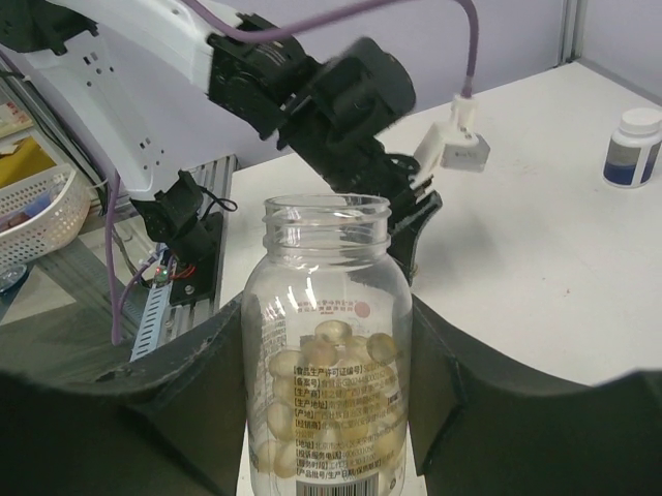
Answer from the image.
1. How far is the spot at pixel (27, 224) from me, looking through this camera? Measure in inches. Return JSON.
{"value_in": 28.2}
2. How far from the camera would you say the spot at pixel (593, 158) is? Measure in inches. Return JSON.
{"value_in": 22.2}
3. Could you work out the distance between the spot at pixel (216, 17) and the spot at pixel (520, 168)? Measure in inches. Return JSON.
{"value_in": 18.1}
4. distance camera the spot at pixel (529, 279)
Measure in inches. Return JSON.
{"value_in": 17.7}
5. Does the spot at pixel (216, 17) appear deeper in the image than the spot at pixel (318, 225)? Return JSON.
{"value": true}
